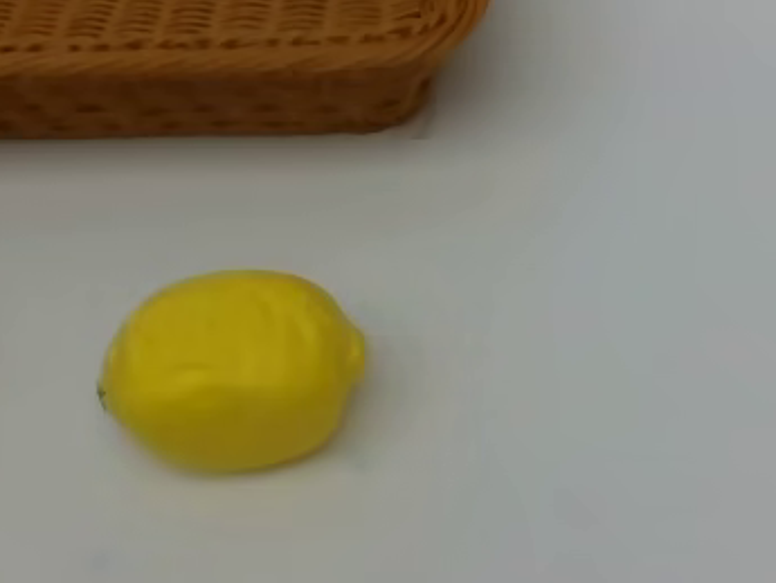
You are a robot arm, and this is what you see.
Prompt: For a two-finger grasp, how wide is the lemon at pixel (x=237, y=370)?
Response: Just about 85 mm.

Prompt: The tan basket at pixel (x=118, y=68) and the lemon at pixel (x=237, y=370): distance?
Response: Straight line: 140 mm.

